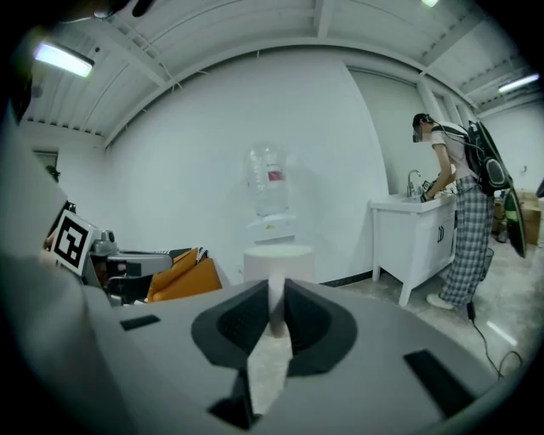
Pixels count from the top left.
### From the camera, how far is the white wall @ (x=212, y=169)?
112 centimetres

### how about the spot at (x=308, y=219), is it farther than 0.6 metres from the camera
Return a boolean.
True

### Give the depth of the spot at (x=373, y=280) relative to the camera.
104 centimetres

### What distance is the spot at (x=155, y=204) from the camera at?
123 centimetres

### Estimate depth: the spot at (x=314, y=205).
107 centimetres

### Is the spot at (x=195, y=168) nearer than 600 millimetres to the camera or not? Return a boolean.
False

